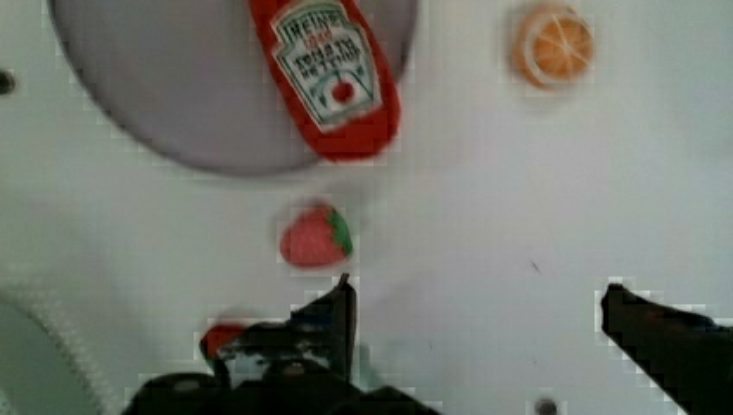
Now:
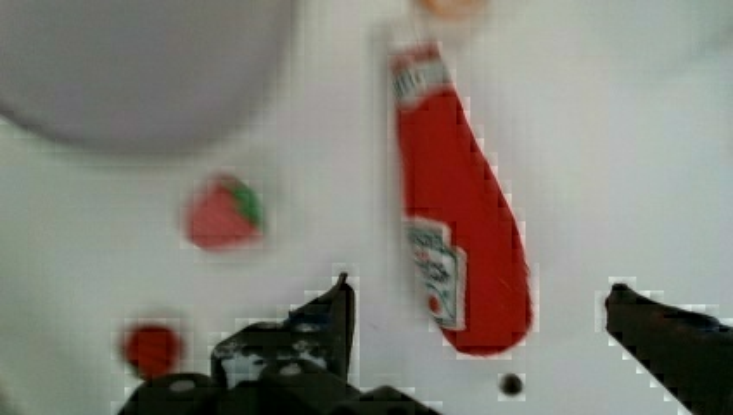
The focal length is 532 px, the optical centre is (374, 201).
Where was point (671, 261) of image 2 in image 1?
[542, 224]
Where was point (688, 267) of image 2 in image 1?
[557, 230]
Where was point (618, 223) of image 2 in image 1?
[496, 185]
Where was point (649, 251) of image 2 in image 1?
[522, 213]
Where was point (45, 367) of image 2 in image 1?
out of view
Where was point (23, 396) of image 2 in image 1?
out of view
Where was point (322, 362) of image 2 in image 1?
on the gripper
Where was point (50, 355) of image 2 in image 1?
out of view
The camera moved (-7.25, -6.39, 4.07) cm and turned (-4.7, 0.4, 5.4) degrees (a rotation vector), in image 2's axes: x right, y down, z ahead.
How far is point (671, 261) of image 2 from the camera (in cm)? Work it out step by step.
Same point in image 1: (542, 224)
Lens distortion: small
With the camera's turn undone = (542, 224) rotated by (4.7, -0.4, -5.4) degrees = (537, 165)
Shift in x = 537 − 671 = -134 px
Pixels from centre = 537 − 374 = 163 px
Depth = (focal length × move right − pixels from centre × move ahead) / shift = (532 × (-7.25) − 163 × 4.07) / (-134) = (-3857 − 663.41) / (-134) = -4520.41 / (-134) = 33.7 cm
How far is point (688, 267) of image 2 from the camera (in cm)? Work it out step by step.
Same point in image 1: (557, 230)
Lens distortion: small
With the camera's turn undone = (557, 230) rotated by (4.7, -0.4, -5.4) degrees = (553, 169)
Shift in x = 553 − 688 = -135 px
Pixels from centre = 553 − 374 = 179 px
Depth = (focal length × move right − pixels from centre × move ahead) / shift = (532 × (-7.25) − 179 × 4.07) / (-135) = (-3857 − 728.53) / (-135) = -4585.53 / (-135) = 34.0 cm
